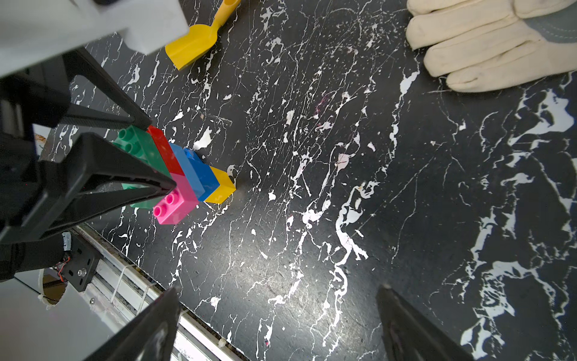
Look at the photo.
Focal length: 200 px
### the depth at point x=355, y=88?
~256 millimeters

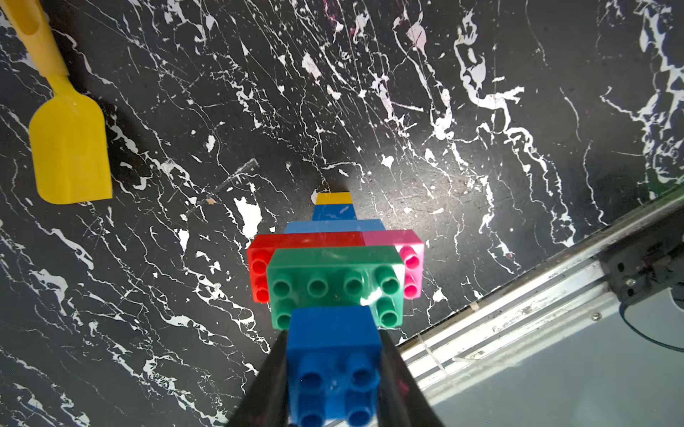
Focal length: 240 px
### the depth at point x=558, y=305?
~273 millimeters

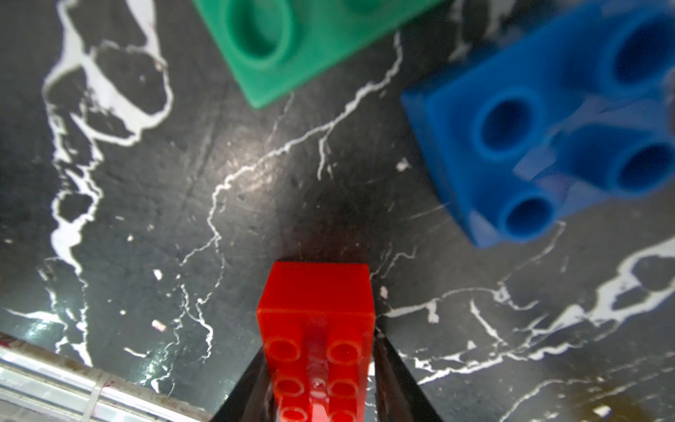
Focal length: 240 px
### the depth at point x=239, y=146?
~63 millimeters

